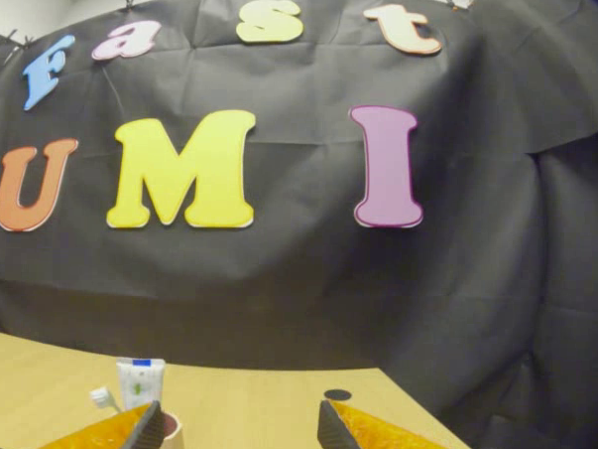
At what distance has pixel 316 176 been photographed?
0.660m

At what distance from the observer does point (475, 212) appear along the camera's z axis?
0.626 metres

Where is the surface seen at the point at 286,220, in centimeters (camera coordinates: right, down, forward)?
(-2.6, -1.1, 65.1)

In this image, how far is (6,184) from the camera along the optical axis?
660 millimetres

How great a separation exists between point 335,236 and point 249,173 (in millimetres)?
238

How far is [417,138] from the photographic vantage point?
65.2 cm

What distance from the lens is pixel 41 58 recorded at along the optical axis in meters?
0.806

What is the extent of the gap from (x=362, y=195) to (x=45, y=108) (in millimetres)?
1020

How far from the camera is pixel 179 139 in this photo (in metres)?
0.701

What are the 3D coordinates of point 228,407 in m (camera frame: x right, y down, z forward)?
(-0.105, 0.336, 0.428)

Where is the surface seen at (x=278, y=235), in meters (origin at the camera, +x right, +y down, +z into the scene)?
(-0.042, 0.026, 0.645)

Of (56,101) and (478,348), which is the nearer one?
(478,348)

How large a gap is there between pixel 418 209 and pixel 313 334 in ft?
1.211

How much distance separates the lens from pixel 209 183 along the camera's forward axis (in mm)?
672

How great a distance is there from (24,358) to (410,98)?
1.136 metres

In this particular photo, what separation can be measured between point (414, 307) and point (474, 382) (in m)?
0.261

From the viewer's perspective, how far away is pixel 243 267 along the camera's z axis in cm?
63.5

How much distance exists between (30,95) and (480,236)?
146.8 cm

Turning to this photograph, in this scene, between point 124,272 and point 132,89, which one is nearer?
point 124,272

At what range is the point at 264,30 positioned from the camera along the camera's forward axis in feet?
2.589
